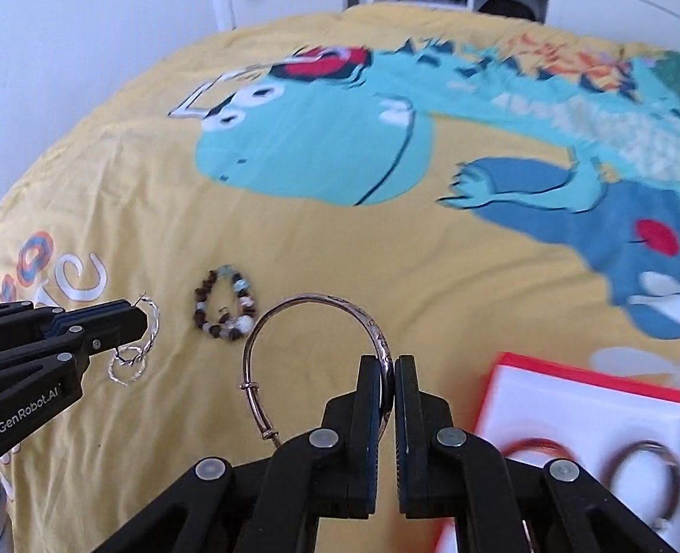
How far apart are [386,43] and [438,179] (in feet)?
1.509

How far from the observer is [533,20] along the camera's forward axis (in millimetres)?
1206

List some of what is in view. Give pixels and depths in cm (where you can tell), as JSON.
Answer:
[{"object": "thin silver bangle", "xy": [319, 307]}, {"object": "white inlay", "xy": [585, 402], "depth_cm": 19.9}]

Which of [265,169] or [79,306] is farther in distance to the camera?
[265,169]

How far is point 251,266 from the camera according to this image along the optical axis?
0.313 meters

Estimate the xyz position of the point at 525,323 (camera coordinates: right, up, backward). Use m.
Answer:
(0.137, -0.036, -0.246)

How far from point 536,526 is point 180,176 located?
1.537 ft

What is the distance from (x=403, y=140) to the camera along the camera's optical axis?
1.327 ft

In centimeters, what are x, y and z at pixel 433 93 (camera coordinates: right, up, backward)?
(13.1, 27.0, -47.4)

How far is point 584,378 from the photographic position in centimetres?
19.0

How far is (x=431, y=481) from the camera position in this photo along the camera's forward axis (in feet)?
0.224

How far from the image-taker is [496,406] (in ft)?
0.701

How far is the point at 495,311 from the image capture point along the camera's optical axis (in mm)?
256

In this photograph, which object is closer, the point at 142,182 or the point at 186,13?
the point at 142,182

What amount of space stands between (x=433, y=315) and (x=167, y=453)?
22.8 cm

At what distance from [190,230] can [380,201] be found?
0.195 metres

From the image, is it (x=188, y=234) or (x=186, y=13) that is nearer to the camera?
(x=188, y=234)

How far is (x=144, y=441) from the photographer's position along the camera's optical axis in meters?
0.232
